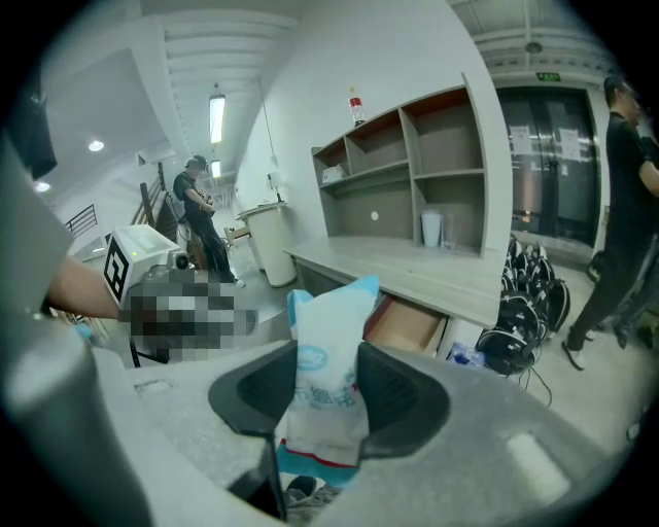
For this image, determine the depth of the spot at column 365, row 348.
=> Depth: 84 mm.
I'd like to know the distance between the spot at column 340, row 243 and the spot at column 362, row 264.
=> It's about 346 mm.
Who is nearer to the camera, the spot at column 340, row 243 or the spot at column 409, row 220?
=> That would be the spot at column 409, row 220.
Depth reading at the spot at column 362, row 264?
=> The depth is 543 mm.
